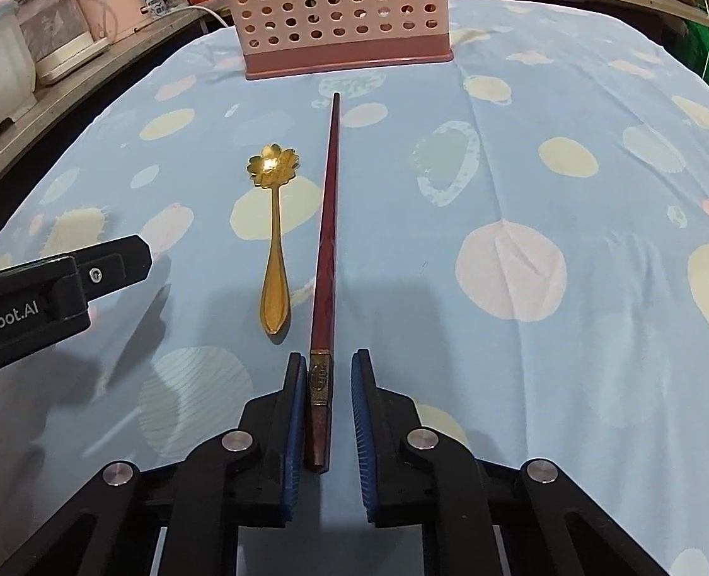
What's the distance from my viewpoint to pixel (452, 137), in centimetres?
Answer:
Its depth is about 20.2 cm.
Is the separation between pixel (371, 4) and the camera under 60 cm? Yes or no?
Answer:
yes
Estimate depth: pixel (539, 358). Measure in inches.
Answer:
4.7 in.
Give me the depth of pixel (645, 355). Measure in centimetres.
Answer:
I'd say 11.1 cm.
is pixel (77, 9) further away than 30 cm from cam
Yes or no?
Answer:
yes
